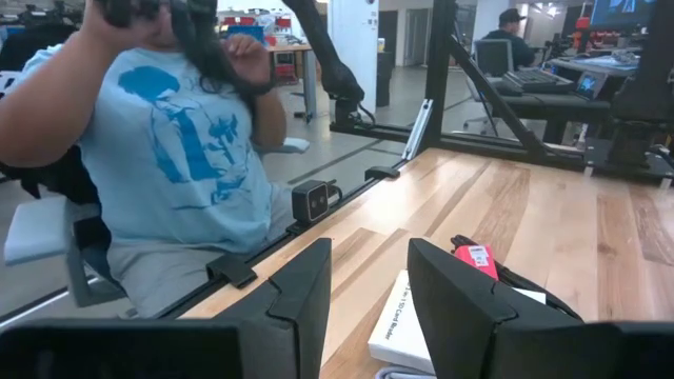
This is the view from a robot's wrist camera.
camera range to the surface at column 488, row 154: 72.8 cm
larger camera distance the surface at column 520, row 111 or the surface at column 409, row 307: the surface at column 520, row 111
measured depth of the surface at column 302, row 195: 44.5 cm
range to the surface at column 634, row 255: 40.0 cm
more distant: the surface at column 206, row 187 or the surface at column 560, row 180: the surface at column 560, row 180
